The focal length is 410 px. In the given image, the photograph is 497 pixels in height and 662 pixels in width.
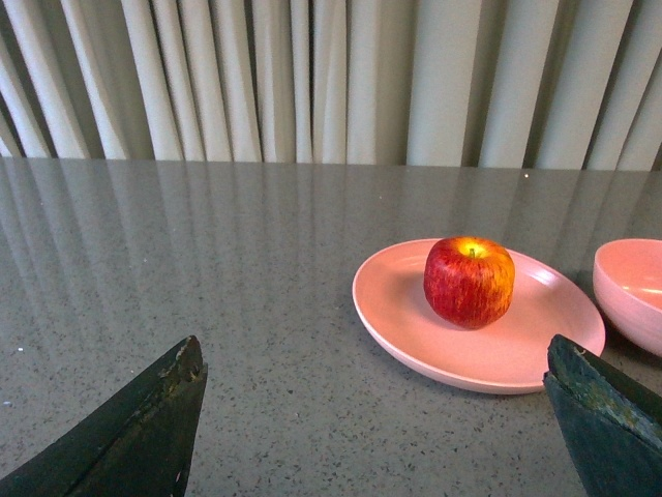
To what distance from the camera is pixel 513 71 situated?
64.0cm

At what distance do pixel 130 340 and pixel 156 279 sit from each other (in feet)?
0.298

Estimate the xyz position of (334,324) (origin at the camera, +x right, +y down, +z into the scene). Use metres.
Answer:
(0.003, 0.059, 0.346)

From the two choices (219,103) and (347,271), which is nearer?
(347,271)

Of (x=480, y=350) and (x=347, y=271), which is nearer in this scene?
(x=480, y=350)

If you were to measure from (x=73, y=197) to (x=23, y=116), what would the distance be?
260 millimetres

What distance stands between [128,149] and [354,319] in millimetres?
613

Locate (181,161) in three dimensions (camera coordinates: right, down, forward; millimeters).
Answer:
(-268, -168, 740)

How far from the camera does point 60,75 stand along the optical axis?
686 millimetres

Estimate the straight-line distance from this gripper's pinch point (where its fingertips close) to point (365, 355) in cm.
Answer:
22.0

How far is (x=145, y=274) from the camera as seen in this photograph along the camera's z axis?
0.410m

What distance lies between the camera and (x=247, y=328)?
0.340 meters

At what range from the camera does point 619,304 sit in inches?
11.96

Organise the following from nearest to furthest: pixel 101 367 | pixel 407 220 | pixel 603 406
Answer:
1. pixel 603 406
2. pixel 101 367
3. pixel 407 220

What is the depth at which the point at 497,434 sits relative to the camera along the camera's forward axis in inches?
10.03

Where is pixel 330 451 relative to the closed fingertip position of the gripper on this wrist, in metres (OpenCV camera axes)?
(-0.009, 0.095, 0.141)

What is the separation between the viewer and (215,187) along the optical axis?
2.051ft

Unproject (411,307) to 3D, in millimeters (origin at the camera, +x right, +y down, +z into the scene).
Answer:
(71, 46, 363)

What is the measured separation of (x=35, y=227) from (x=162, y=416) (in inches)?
21.33

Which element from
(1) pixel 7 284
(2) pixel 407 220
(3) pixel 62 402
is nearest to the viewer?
(3) pixel 62 402

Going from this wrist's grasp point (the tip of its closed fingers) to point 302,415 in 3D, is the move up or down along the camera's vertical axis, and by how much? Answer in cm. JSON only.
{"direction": "down", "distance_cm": 8.2}

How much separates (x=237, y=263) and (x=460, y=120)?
0.473 metres

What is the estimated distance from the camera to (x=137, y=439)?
7.1 centimetres

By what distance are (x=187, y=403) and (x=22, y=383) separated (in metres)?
0.275

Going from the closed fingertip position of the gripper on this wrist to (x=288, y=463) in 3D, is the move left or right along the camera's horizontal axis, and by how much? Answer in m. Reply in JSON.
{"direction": "left", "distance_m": 0.033}

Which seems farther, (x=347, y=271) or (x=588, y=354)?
(x=347, y=271)

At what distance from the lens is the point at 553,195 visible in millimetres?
628
